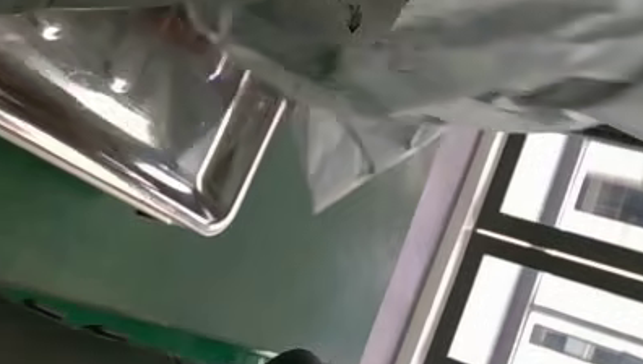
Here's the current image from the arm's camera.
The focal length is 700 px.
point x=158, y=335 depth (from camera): 496 millimetres.
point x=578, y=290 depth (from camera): 3045 millimetres.
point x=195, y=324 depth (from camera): 525 millimetres.
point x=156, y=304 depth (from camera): 487 millimetres.
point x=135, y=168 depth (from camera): 339 millimetres.
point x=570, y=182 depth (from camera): 3260 millimetres.
